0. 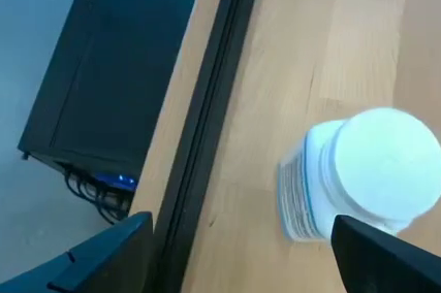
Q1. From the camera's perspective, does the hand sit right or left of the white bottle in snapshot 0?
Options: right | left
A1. left

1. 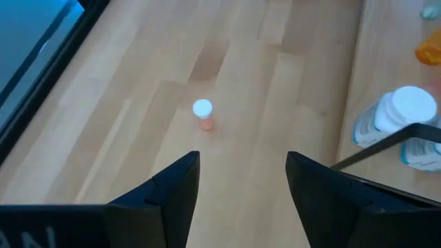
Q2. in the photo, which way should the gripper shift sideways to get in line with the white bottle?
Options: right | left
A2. right

